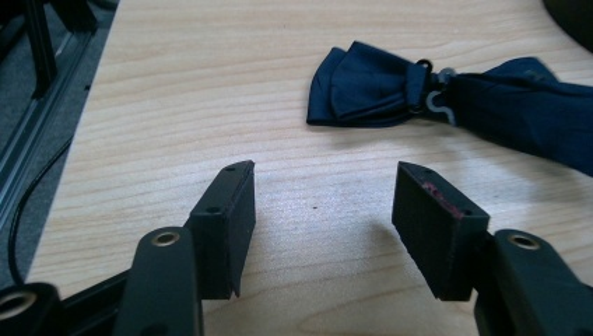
Prompt: What's the depth of the point at <441, 217> in this frame? Use mm. Return JSON.
Response: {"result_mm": 71}

Prompt: What's the z-distance of the point at <390, 256> from the camera? Use mm. Return JSON.
Response: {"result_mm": 106}

Prompt: Work out how far the point at <220, 35> is from the camera's viewpoint. Use mm. Return JSON.
Response: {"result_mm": 167}

Prompt: What's the distance from my viewpoint to the point at <122, 237>? Use mm. Return JSON.
Response: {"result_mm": 107}

Prompt: What's the distance from my viewpoint to the point at <270, 214>? Use mm. Return JSON.
Response: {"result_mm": 113}

